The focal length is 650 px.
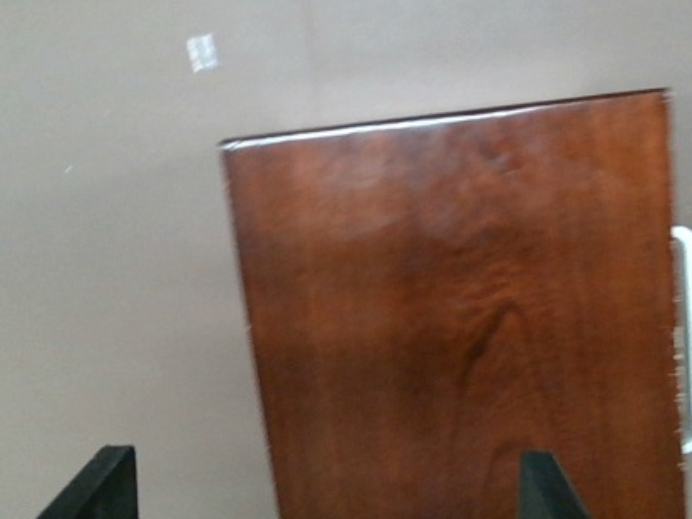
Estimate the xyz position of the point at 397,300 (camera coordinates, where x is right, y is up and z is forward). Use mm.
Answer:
(31, -24, 385)

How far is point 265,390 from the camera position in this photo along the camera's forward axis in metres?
0.40

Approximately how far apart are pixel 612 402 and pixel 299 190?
0.23 metres

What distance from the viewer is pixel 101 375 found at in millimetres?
642

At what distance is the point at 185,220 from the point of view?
23.68 inches

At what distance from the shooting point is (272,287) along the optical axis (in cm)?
38.9

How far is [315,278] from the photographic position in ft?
1.27

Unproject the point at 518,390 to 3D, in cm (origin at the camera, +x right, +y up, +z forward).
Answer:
(10.4, -7.9, 39.3)

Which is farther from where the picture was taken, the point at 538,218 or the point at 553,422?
the point at 553,422

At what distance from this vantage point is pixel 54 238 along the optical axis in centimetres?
61.4

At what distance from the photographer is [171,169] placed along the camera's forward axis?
59.1cm

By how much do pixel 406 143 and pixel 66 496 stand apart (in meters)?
0.27

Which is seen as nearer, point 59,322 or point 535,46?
point 535,46

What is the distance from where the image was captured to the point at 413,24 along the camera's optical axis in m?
0.55

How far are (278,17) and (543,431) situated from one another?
1.293 feet

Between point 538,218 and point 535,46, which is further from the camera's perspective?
point 535,46

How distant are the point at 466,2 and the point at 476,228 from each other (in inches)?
10.40
